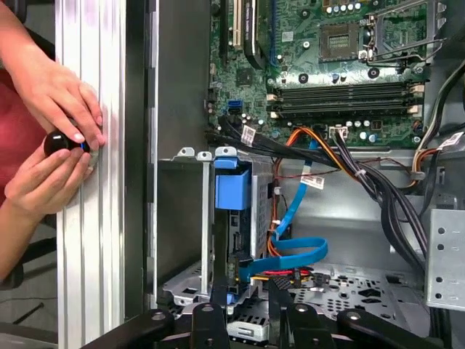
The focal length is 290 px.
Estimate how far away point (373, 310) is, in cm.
25.3
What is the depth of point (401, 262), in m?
0.323
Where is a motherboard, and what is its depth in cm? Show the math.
Pixel: (327, 65)
Edge pixels: (210, 74), (428, 74)
Size in the image = 428 - 210 = 218 px
Actual size: about 24.8 cm
Depth = focal length * actual size / size in the image = 290 * 24.8 / 218 = 33.0 cm
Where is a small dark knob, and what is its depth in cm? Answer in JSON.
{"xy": [55, 142], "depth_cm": 41.3}
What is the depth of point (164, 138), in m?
0.247
